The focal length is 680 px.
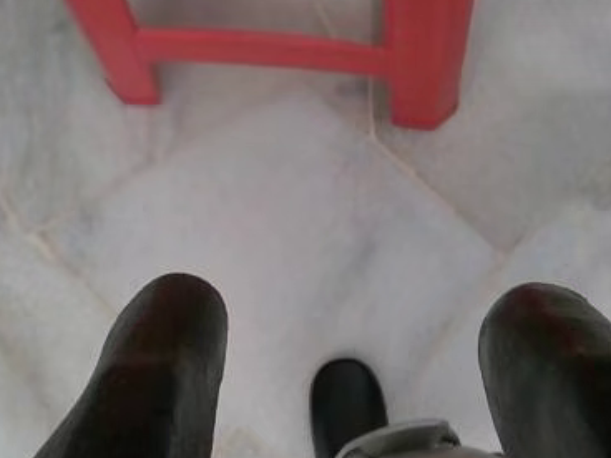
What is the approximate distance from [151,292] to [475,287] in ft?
1.871

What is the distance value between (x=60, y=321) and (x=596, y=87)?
566 mm

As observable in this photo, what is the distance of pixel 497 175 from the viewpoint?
2.142 feet

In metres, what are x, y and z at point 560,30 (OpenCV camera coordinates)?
(0.246, -0.190, 0.672)

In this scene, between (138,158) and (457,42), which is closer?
(457,42)

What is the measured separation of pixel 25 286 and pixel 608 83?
1.964 feet

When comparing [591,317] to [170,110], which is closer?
[591,317]

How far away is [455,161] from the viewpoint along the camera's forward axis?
0.656 m

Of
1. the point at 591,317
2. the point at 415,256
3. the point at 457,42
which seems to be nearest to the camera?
the point at 591,317

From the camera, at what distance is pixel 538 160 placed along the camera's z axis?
0.653 meters

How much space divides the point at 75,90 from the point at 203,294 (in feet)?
2.100

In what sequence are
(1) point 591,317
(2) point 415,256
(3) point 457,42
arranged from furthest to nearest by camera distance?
1. (2) point 415,256
2. (3) point 457,42
3. (1) point 591,317

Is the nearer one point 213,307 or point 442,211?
point 213,307

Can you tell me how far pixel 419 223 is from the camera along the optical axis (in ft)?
2.130

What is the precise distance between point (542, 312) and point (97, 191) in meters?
0.628

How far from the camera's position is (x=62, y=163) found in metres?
0.678

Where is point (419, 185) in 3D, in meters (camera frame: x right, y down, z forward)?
(0.108, -0.041, 0.654)

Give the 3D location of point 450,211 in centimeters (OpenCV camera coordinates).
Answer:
(13.8, -1.5, 65.0)

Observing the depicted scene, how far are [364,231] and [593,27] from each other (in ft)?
0.977

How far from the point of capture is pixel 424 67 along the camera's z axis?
52.8 cm

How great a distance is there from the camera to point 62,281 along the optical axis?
2.172ft

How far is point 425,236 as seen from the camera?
0.647 m

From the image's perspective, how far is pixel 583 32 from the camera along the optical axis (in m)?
0.671
